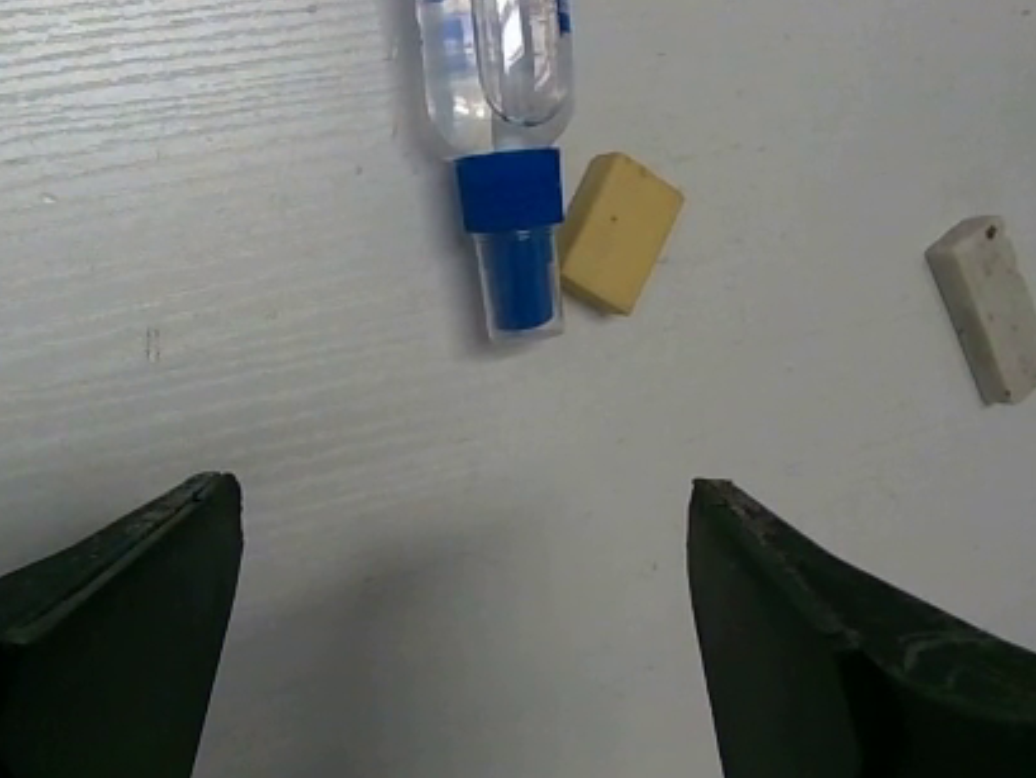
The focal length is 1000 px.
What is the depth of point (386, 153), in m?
0.220
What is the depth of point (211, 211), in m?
0.206
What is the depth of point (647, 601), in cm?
26.1
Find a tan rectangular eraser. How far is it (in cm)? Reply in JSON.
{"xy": [624, 211], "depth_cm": 23.2}
